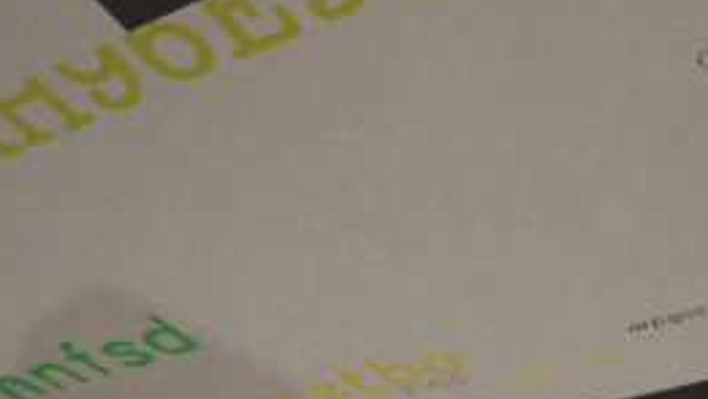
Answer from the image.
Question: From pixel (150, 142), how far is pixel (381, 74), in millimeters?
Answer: That's roughly 35 mm.

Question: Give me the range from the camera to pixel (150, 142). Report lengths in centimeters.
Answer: Estimated at 11.7 cm.

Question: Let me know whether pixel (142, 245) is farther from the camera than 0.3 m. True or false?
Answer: false

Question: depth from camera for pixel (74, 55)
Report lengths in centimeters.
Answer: Roughly 10.7 cm.

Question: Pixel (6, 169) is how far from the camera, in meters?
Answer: Roughly 0.125 m from the viewpoint.

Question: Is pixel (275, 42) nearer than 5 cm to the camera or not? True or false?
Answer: false

